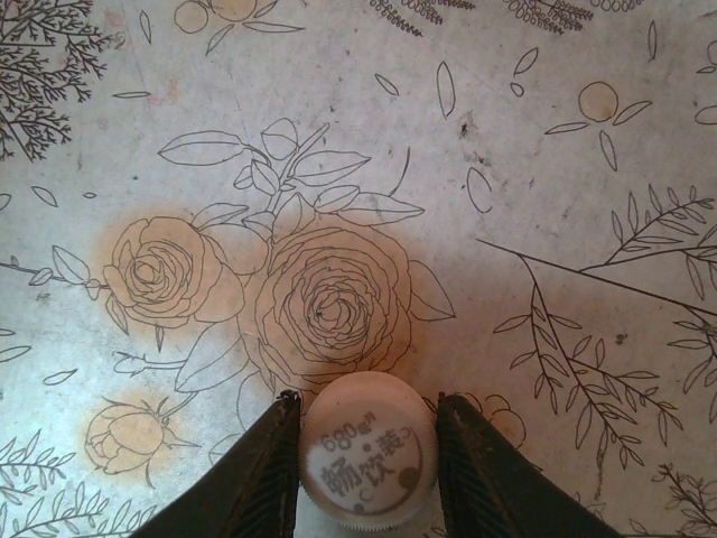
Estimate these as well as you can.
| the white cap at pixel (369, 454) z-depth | 8.5cm |
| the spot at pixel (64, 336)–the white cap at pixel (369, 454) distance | 7.7cm |
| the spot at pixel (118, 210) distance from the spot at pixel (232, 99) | 3.8cm |
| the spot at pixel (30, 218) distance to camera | 10.4cm |
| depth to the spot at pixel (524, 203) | 9.8cm |
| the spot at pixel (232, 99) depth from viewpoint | 10.3cm |
